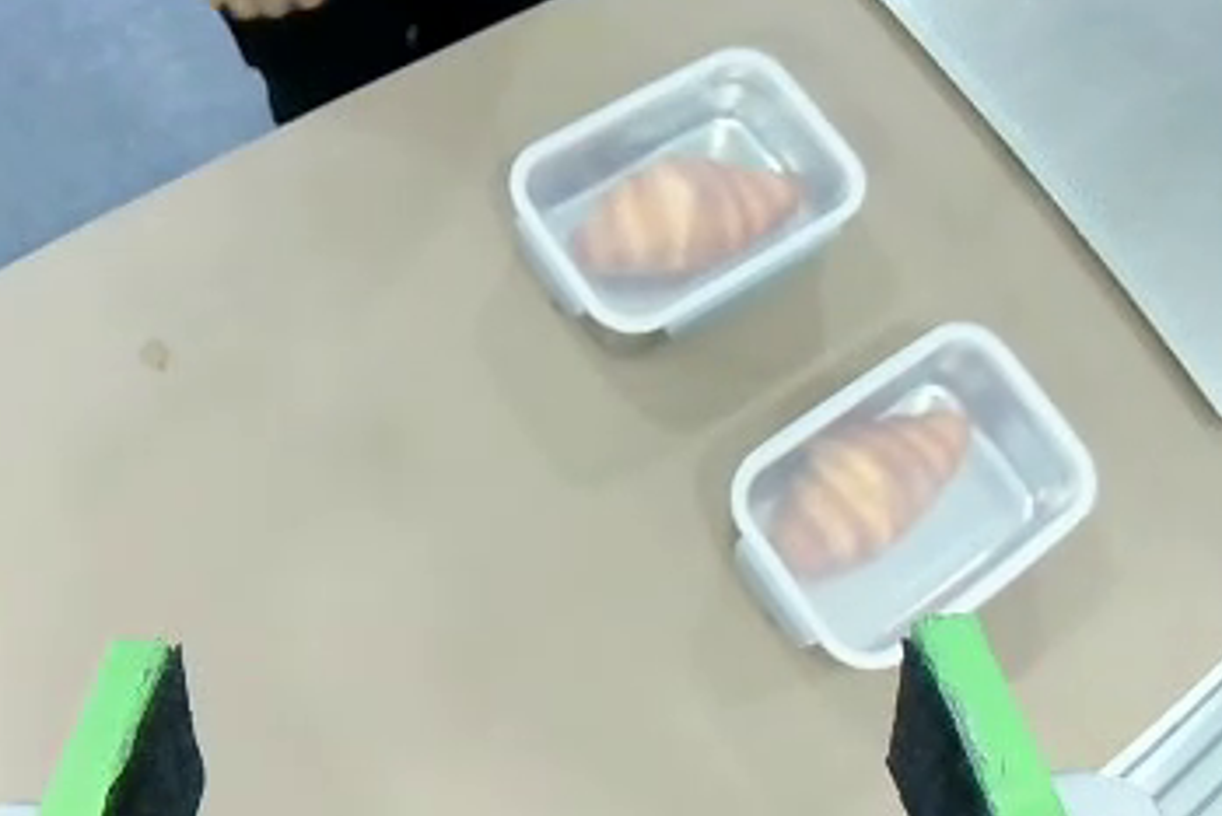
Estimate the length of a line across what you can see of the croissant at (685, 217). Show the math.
Actual size ≈ 12.4 cm
Edges: (589, 217), (789, 217)
Apparent size = 789 − 589 = 200 px
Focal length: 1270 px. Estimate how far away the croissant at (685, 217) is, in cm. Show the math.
Distance = focal length × actual size ÷ apparent size = 1270 × 12.4 ÷ 200 = 78.7 cm
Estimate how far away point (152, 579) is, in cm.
66.6
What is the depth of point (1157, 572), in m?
0.696
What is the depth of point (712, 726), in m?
0.652
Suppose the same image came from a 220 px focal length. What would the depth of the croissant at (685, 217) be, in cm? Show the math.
Distance = focal length × actual size ÷ apparent size = 220 × 12.4 ÷ 200 = 13.6 cm
